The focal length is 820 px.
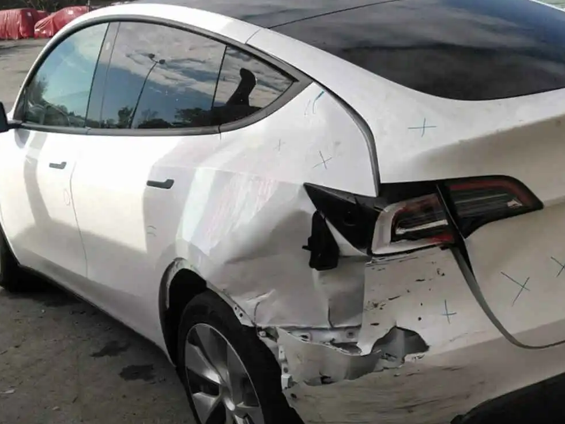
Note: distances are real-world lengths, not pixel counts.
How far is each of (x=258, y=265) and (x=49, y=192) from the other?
201 centimetres

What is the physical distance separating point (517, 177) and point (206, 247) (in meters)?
1.04

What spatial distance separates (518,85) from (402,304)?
2.73 feet

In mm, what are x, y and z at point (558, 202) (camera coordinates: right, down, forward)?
(785, -26, 2276)

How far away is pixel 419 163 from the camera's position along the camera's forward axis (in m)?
2.21

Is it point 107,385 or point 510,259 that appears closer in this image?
point 510,259

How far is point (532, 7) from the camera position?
3.38 metres

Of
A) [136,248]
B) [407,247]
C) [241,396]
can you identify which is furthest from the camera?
[136,248]

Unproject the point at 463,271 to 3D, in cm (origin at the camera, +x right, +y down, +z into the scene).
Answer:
(50, 16, 221)

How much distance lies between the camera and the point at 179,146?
306 cm

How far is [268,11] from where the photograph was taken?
10.3ft

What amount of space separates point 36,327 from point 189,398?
6.37 ft

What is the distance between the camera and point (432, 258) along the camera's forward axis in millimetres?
2205

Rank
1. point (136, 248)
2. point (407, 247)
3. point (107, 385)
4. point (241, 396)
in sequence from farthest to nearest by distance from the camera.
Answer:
1. point (107, 385)
2. point (136, 248)
3. point (241, 396)
4. point (407, 247)

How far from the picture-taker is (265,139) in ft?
8.67

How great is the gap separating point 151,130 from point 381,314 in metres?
1.46

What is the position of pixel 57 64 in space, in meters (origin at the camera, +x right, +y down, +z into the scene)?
(-1.17, -0.77, 4.40)

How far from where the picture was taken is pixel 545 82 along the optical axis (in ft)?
8.44

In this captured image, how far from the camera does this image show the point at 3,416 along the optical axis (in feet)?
12.4

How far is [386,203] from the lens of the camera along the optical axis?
220 cm

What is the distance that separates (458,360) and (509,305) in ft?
0.70

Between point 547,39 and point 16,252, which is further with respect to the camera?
point 16,252

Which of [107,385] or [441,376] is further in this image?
[107,385]
